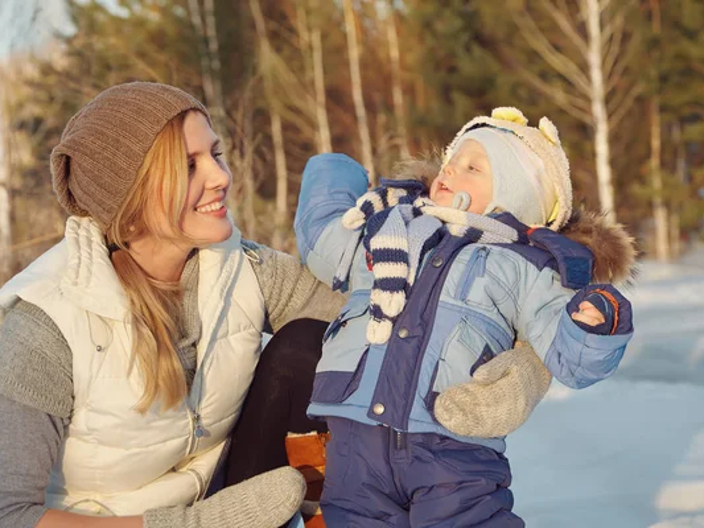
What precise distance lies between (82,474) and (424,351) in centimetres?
72

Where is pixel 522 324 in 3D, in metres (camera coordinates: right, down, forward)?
(0.36, 0.13, 1.83)

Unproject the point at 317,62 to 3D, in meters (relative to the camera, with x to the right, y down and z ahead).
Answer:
(-0.66, -3.86, 16.83)

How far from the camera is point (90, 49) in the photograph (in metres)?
5.64

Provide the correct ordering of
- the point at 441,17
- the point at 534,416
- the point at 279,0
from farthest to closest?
the point at 279,0 > the point at 441,17 > the point at 534,416

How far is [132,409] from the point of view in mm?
1712

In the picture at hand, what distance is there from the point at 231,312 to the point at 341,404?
1.06 ft

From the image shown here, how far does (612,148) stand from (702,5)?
3.10 metres

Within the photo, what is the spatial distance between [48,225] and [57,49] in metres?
6.21

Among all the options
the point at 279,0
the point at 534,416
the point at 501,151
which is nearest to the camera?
the point at 501,151

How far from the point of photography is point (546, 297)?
177 centimetres

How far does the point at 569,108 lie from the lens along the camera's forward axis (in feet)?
44.0

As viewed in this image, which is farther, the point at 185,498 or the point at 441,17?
the point at 441,17

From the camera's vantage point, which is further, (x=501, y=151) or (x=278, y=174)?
(x=278, y=174)

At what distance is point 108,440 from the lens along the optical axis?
1715mm

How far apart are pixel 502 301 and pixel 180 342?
0.68 m

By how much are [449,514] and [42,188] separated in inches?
122

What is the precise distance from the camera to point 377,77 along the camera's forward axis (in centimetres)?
1854

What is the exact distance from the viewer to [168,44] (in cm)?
1722

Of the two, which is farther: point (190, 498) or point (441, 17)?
point (441, 17)

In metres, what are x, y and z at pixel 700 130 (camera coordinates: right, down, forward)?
(5.23, -2.01, 13.13)

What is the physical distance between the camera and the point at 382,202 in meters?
2.09

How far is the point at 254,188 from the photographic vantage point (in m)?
4.68
